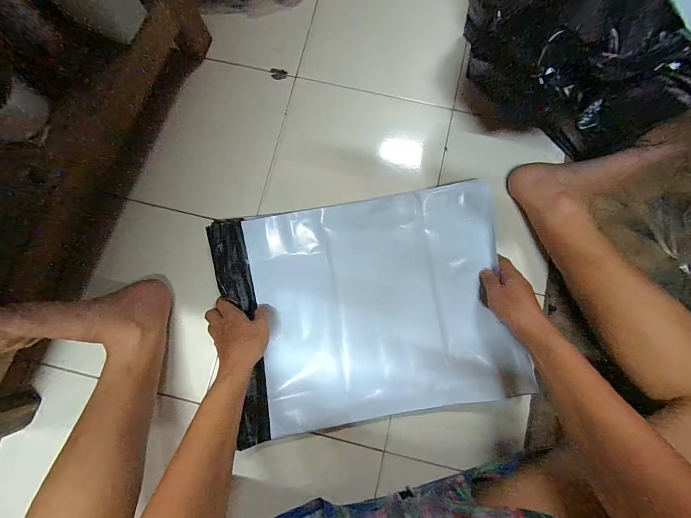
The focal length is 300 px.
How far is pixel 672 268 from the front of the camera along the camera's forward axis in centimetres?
48.9

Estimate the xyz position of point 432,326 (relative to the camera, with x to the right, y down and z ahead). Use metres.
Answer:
(0.139, 0.108, 0.478)

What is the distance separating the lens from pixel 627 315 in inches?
15.09

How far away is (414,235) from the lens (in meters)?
0.500

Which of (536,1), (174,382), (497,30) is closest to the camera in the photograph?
(536,1)

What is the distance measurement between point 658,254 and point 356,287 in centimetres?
50.8

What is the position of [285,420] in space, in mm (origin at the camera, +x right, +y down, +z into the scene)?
(-91, 243, 448)

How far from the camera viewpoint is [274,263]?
49.2cm

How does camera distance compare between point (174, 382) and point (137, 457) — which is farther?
point (174, 382)

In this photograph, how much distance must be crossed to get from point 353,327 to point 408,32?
58.0 centimetres

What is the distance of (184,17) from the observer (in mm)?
523

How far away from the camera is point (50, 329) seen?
15.12 inches

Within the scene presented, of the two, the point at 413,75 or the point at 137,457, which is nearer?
the point at 137,457

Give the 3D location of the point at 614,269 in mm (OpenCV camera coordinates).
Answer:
(360, 15, 399)

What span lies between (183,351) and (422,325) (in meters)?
0.397

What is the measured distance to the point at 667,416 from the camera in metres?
0.345

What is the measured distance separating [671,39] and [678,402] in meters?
0.388

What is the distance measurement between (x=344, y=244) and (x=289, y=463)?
35.5 cm

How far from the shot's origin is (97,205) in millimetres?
486

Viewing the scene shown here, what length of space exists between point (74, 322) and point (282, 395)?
298mm

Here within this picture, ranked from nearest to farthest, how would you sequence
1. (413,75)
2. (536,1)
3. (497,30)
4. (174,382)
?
(536,1) < (497,30) < (174,382) < (413,75)

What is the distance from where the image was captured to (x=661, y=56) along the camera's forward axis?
0.312 meters

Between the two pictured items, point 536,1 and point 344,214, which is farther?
point 344,214
